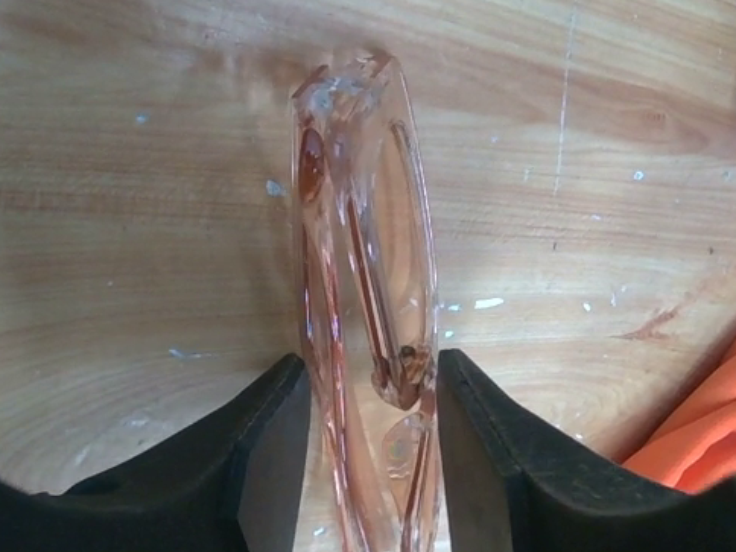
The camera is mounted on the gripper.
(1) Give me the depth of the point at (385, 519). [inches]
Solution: Around 6 inches.
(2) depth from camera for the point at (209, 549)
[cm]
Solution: 6 centimetres.
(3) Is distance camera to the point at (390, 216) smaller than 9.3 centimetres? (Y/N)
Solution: N
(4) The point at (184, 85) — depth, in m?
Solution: 0.11 metres, roughly.
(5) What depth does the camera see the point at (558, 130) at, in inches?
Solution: Its depth is about 6 inches.
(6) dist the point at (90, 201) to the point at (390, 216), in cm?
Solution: Just about 6 centimetres.
